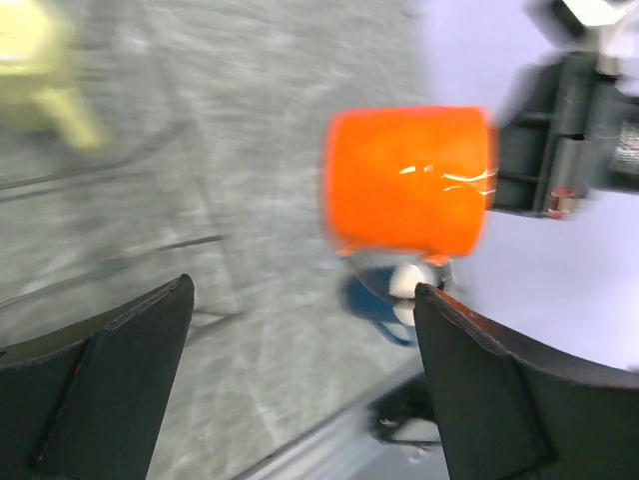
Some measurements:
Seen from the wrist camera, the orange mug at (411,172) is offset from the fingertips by 5.3 centimetres to the right.
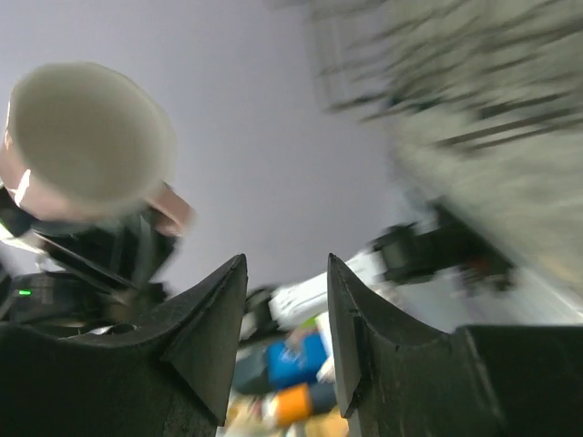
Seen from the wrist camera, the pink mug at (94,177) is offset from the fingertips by 12.0 centimetres to the left.
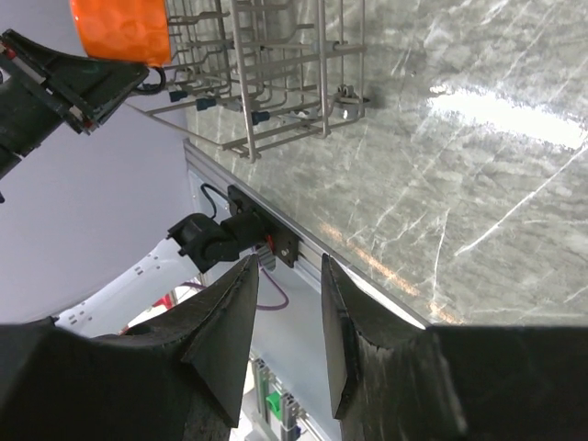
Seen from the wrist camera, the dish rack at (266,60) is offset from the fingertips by 4.2 centimetres to the left.
